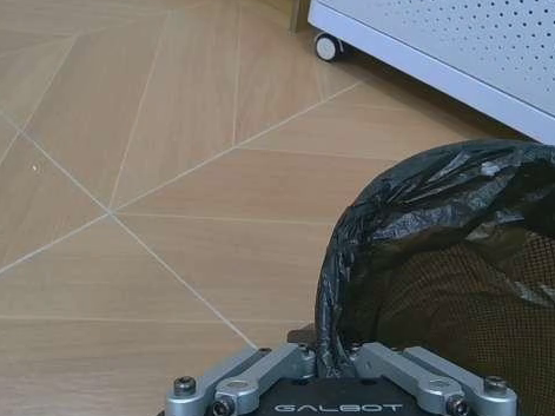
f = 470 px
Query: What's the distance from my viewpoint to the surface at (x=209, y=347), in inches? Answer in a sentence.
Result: The camera is 16.7in from the surface at (x=209, y=347).
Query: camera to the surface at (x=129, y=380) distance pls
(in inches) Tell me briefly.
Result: Estimated at 15.4in.
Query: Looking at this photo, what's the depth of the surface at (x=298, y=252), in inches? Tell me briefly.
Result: Maybe 20.6in.
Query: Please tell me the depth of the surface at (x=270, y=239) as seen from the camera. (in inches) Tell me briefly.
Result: About 21.0in from the camera.
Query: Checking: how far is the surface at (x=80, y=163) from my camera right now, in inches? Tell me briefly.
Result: Approximately 23.2in.
